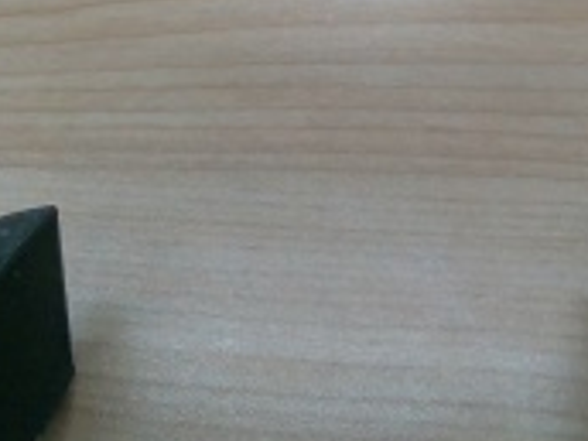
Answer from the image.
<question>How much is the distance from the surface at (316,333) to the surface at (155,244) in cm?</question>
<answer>2.8 cm.</answer>
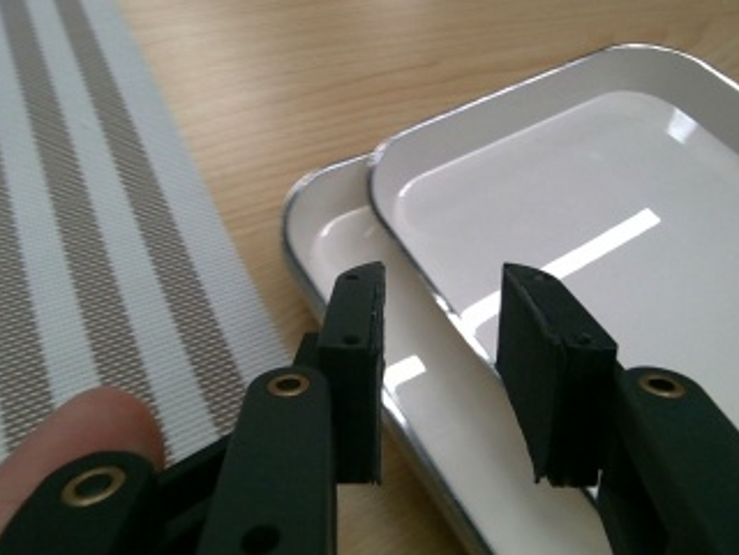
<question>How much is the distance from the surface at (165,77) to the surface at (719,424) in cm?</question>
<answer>23.8 cm.</answer>
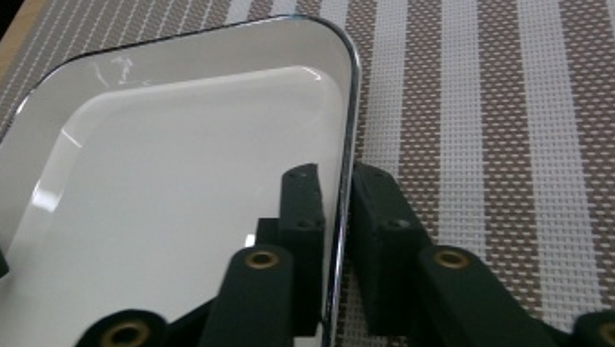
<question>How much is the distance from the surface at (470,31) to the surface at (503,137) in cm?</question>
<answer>4.0 cm.</answer>
